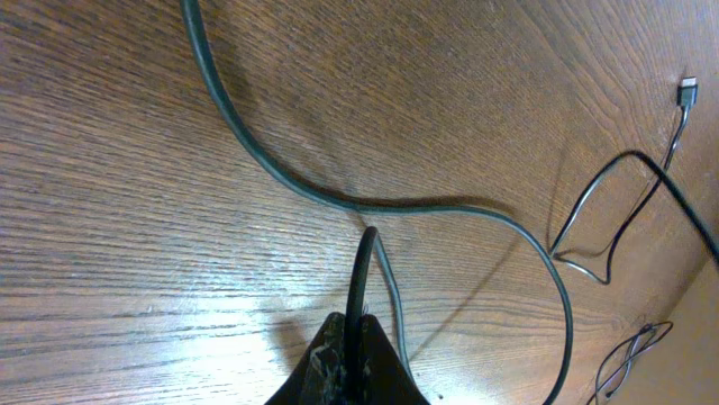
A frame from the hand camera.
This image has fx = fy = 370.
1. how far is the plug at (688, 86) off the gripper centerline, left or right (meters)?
0.260 right
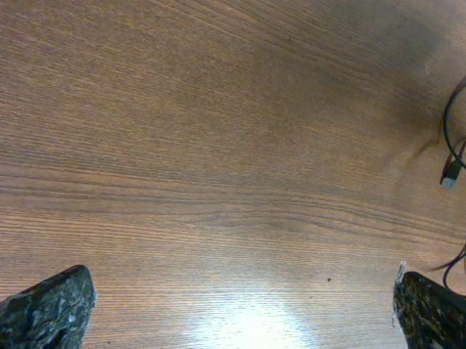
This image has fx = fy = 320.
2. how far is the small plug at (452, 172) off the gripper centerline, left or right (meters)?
0.281 right
